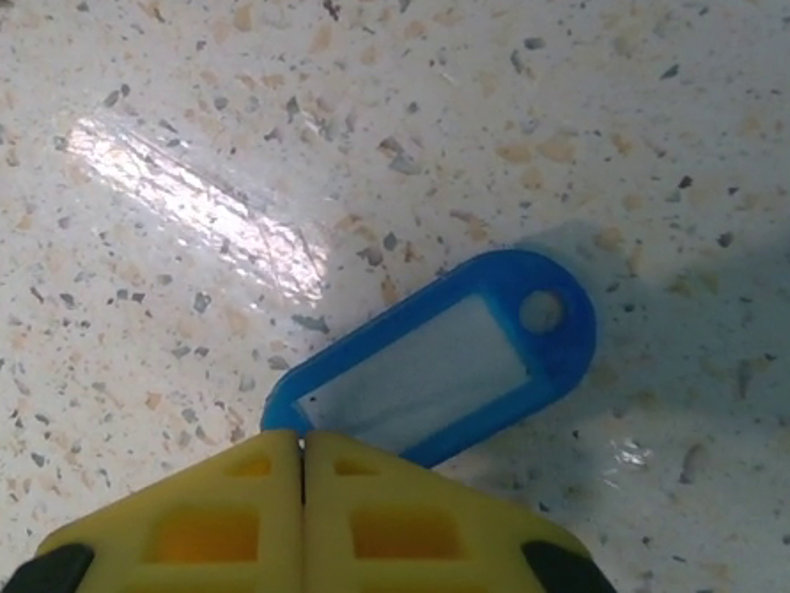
side shift to align with the blue tag seen at (495,340): Right by 25 mm
gripper line to the blue tag seen at (495,340), vertical (wrist cam): Up by 17 mm
jaw tips to the blue tag seen at (495,340) forward along the tool axis: 6 mm
